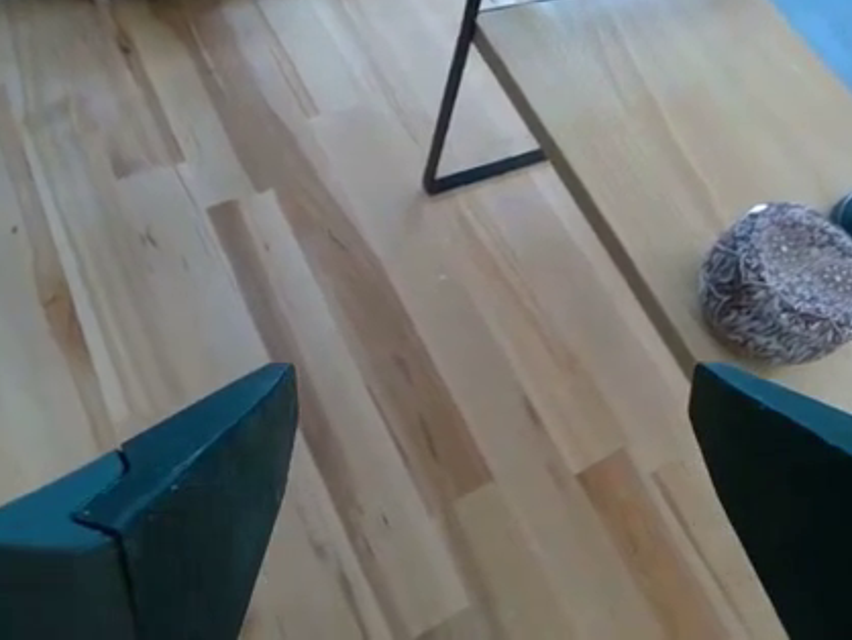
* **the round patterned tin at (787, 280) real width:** 6.5 cm.
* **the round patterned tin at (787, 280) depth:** 24.7 cm.
